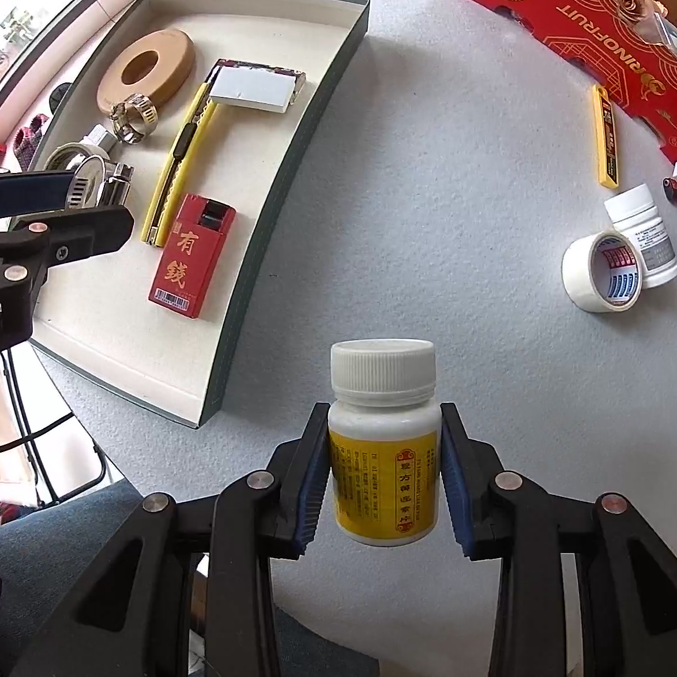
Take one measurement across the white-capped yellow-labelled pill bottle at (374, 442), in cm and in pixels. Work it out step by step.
True size ≈ 3.1 cm
Endpoints: (330, 442), (439, 442)
Size in the image = 439 - 330 = 109 px
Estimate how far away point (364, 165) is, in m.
0.202
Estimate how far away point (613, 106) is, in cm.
22.3
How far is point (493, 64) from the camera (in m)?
0.211
